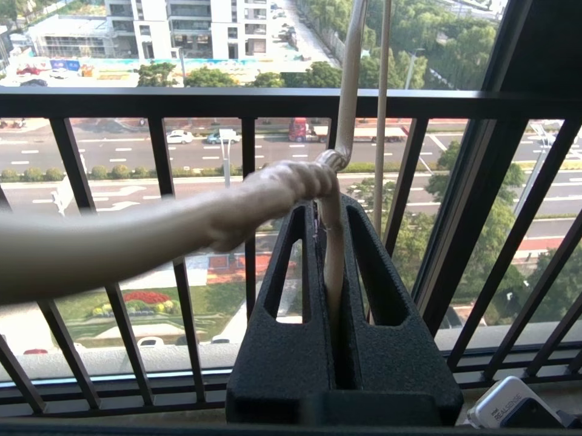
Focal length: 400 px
**For this image, determine the depth of the spot at <517, 145>.**
587 millimeters

**Give an estimate of the distance between the spot at <236, 261> and the spot at <517, 145>.**
469 millimeters

**For the spot at <207, 286> and the spot at <170, 178>, which is farther from the camera?**
the spot at <207, 286>

**Need depth of the spot at <233, 33> from the camera.**
492 millimeters

**What's the depth to the spot at <236, 261>?**
655 millimeters

**Report the depth value at the spot at <260, 100>.**
488 millimeters

